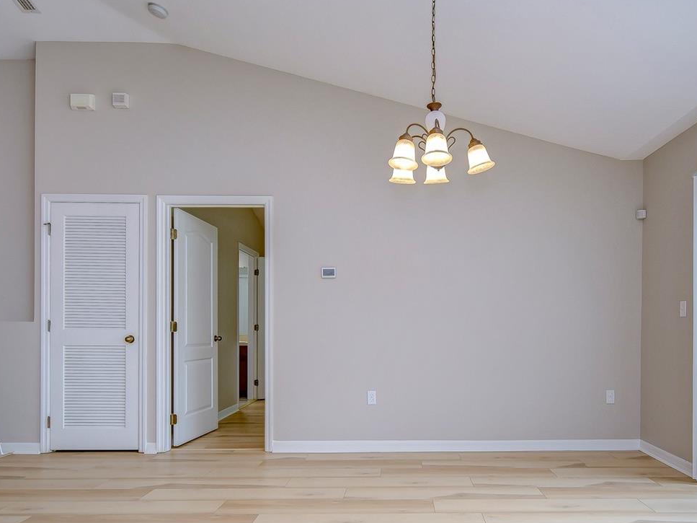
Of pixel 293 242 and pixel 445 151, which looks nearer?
pixel 445 151

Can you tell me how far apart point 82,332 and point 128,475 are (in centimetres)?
146

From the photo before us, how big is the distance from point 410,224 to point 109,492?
3.05m

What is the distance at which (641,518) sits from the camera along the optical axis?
279 centimetres

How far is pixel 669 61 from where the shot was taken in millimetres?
3184

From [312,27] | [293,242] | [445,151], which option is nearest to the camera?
[445,151]

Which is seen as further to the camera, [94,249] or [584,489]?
[94,249]

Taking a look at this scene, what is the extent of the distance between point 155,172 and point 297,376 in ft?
7.15

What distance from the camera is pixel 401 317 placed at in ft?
15.5

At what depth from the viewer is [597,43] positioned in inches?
127

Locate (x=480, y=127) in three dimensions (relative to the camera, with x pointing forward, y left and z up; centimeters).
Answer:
(484, -119, 118)

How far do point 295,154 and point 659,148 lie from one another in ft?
10.2

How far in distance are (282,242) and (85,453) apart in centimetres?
250

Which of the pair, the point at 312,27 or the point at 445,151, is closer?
the point at 445,151

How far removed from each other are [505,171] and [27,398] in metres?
4.63

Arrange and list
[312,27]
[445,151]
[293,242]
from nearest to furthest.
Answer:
[445,151] → [312,27] → [293,242]

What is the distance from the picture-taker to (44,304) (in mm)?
5018

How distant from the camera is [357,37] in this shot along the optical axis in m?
4.05

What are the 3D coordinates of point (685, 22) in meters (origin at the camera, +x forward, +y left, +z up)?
(2.83, -1.81, 1.27)

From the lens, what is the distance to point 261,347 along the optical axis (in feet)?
28.9

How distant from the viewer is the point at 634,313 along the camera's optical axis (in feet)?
15.0

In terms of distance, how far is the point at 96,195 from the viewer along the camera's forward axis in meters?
5.06

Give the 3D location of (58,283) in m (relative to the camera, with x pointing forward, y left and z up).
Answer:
(5.05, 2.51, -0.22)
